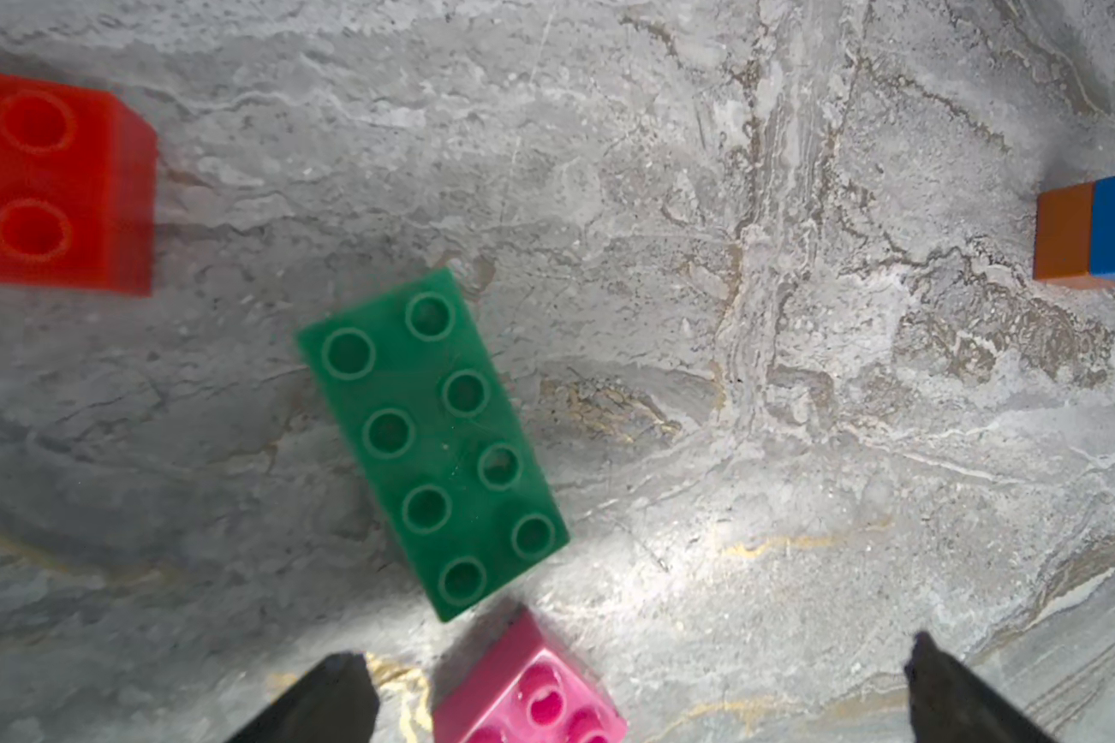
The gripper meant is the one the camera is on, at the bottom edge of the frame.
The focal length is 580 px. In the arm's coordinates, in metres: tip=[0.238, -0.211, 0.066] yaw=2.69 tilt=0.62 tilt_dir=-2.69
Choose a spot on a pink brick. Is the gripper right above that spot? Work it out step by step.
Pink brick: at (526, 730)
Where the gripper would land: (552, 573)
Error right in the picture ≈ -0.010 m
Error up in the picture ≈ -0.026 m
Picture right, in the arm's axes = (cos(yaw), sin(yaw)) = (cos(2.69), sin(2.69)) = (-0.900, 0.436)
Picture up, in the arm's axes = (-sin(yaw), cos(yaw)) = (-0.436, -0.900)
Move = error right × picture right + error up × picture up = -0.010 × (-0.900, 0.436) + (-0.026) × (-0.436, -0.900) = (0.020, 0.019) m
Goal = tip + move = (0.238, -0.211) + (0.020, 0.019) = (0.258, -0.192) m
Distance to move = √(0.020² + 0.019²) = 0.028 m
Lined up (within 0.02 m)? 0.028 ≥ 0.02, so no
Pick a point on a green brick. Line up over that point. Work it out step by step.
Green brick: at (406, 374)
Where the gripper would land: (552, 573)
Error right in the picture ≈ -0.035 m
Error up in the picture ≈ 0.049 m
Picture right, in the arm's axes = (cos(yaw), sin(yaw)) = (cos(2.69), sin(2.69)) = (-0.900, 0.436)
Picture up, in the arm's axes = (-sin(yaw), cos(yaw)) = (-0.436, -0.900)
Move = error right × picture right + error up × picture up = -0.035 × (-0.900, 0.436) + 0.049 × (-0.436, -0.900) = (0.010, -0.059) m
Goal = tip + move = (0.238, -0.211) + (0.010, -0.059) = (0.248, -0.270) m
Distance to move = √(0.010² + (-0.059)²) = 0.060 m
Lined up before the move (within 0.02 m)? 0.060 ≥ 0.02, so no
